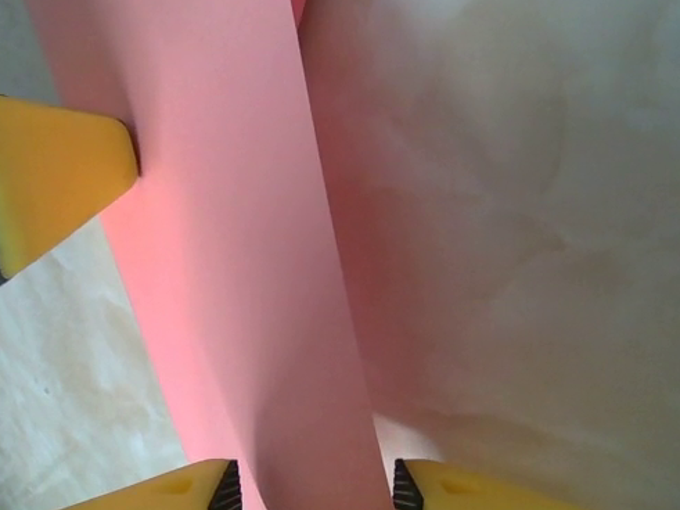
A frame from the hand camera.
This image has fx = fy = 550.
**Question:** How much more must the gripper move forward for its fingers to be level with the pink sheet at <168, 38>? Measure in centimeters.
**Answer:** 4.3

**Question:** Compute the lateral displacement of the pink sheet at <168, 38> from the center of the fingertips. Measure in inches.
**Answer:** 1.1 to the left

